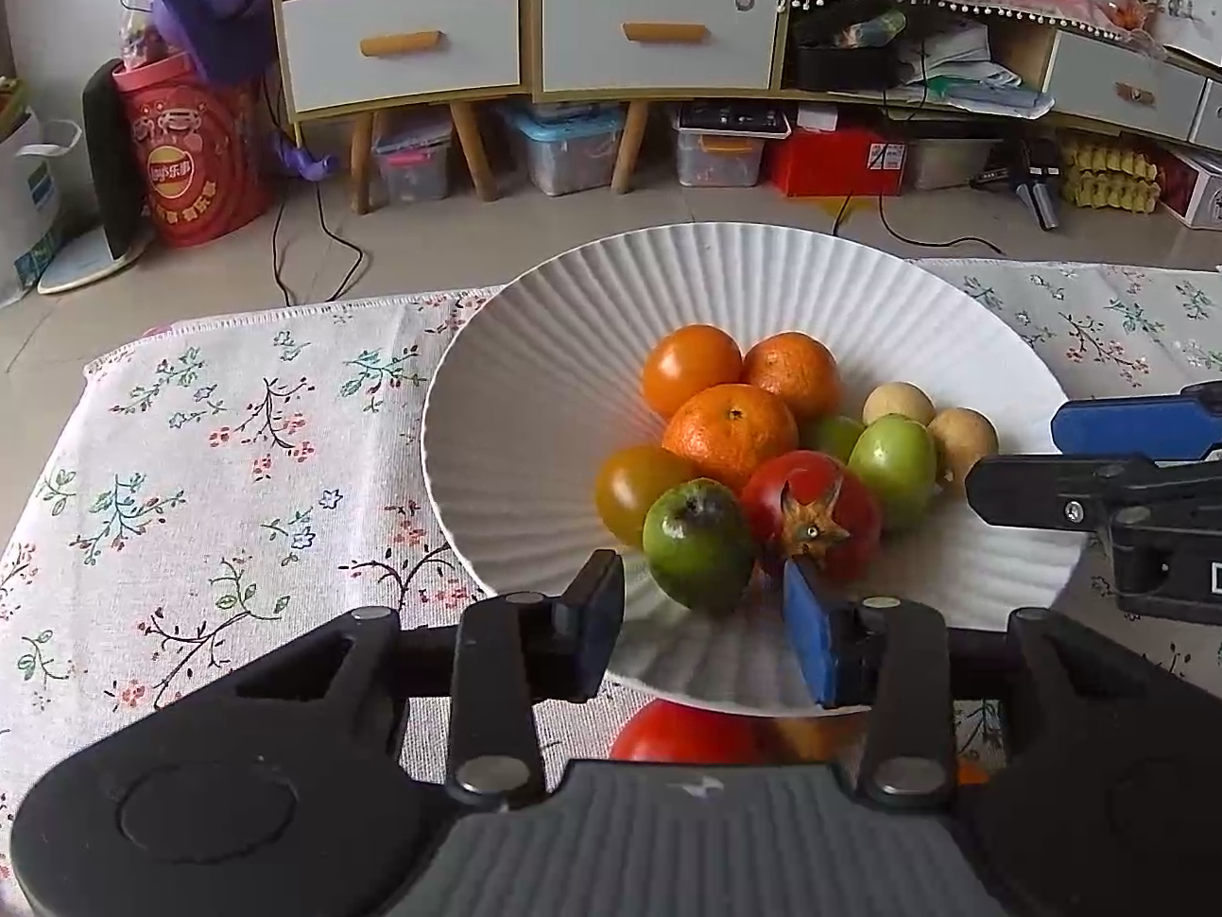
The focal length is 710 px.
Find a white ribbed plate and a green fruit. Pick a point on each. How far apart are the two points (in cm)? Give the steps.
White ribbed plate: at (496, 414), depth ≈ 21.5 cm
Green fruit: at (695, 541), depth ≈ 16.0 cm
Difference in the image plane ≈ 6.9 cm
Depth difference = 21.5 - 16.0 = 5.5 cm
Distance = √(difference in the image plane² + depth difference²) = √(6.9² + 5.5²) = 8.8 cm
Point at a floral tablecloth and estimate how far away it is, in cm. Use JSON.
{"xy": [204, 441], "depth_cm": 23.5}
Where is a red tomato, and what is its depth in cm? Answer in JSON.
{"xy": [814, 518], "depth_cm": 16.8}
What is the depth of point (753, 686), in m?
0.147
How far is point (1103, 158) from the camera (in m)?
1.276
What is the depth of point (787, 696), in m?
0.144
